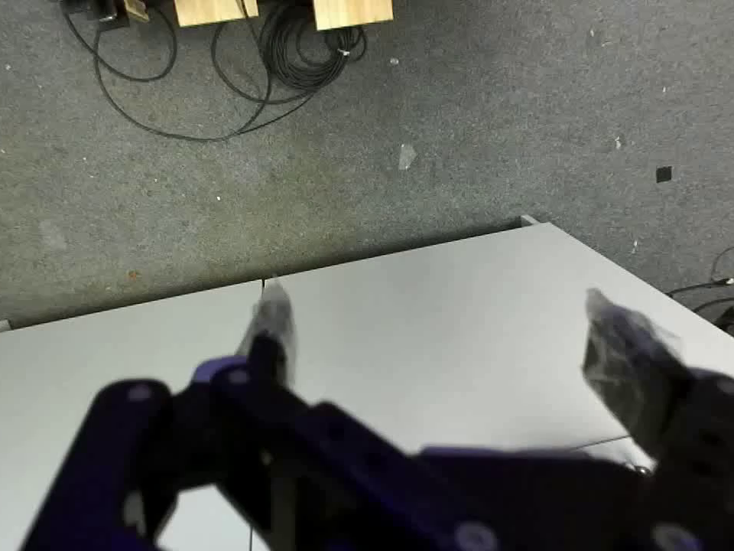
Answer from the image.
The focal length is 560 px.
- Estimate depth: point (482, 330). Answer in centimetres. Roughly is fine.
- Roughly 83 centimetres
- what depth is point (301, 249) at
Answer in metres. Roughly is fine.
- Roughly 1.21 metres
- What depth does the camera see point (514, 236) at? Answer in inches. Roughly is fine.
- Roughly 45 inches
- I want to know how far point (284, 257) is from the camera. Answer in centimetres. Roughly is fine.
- Roughly 121 centimetres
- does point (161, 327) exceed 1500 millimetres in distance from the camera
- No
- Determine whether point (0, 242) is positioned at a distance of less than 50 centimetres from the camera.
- No
